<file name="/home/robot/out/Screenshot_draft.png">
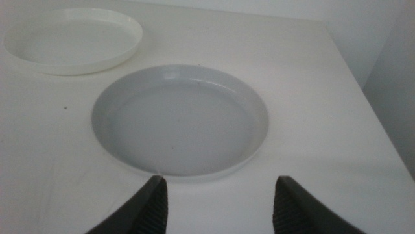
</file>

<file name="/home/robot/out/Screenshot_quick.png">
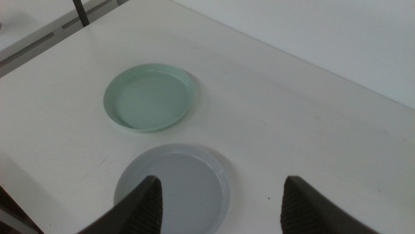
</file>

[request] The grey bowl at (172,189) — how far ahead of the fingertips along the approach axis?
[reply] Approx. 12.7 in.
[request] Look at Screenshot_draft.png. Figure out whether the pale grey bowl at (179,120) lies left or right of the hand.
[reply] Hmm, left.
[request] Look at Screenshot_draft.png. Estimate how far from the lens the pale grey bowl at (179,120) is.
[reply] Roughly 13.0 in.
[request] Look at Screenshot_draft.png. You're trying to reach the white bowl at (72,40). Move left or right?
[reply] Should be left.
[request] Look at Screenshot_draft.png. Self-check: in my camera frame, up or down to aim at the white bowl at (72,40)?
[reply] I'd say up.
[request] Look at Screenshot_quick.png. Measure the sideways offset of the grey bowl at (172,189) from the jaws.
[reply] I'd say 2.7 in to the left.
